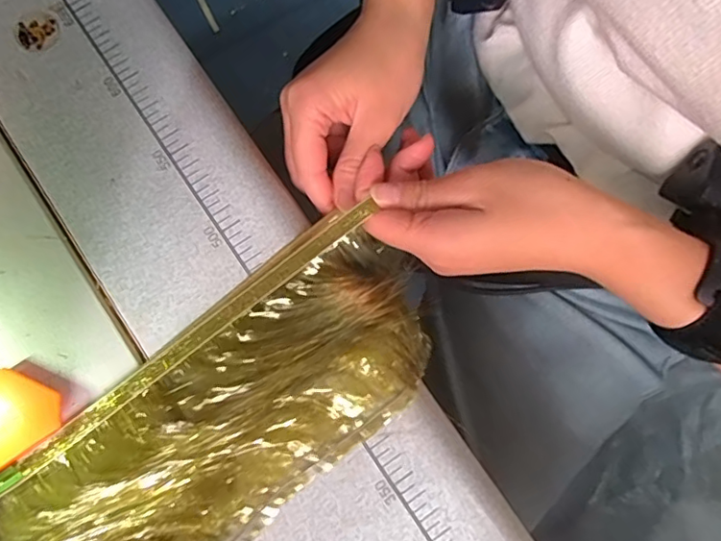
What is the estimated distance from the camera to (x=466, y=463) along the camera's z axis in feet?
0.953

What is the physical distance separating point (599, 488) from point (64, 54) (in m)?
0.576

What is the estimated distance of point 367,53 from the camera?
0.967 feet

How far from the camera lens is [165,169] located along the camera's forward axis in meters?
0.289

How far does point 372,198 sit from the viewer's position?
29.4 cm

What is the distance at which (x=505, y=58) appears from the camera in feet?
1.243

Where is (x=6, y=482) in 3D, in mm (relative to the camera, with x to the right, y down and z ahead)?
(-165, 99, 246)

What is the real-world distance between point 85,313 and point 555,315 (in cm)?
34.0

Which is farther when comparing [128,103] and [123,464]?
[128,103]

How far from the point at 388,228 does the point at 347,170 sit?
0.144 ft

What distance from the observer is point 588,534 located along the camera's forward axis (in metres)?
0.539

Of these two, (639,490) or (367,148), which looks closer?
(367,148)

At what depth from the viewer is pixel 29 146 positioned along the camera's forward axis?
27.9 centimetres

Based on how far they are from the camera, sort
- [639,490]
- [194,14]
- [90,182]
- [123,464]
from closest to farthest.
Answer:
[123,464] → [90,182] → [639,490] → [194,14]

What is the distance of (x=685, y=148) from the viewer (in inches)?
12.35

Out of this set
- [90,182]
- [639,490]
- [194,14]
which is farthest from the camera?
[194,14]

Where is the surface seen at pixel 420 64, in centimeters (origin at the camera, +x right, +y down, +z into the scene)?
(3.1, -10.9, 30.8)

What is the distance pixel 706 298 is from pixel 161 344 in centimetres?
25.0

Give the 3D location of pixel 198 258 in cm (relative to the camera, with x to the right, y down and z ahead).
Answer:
(-8.4, -0.6, 28.3)

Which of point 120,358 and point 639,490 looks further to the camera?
point 639,490

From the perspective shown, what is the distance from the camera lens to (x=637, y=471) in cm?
57.8

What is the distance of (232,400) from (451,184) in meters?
0.148

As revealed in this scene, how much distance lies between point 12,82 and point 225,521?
25.2 centimetres
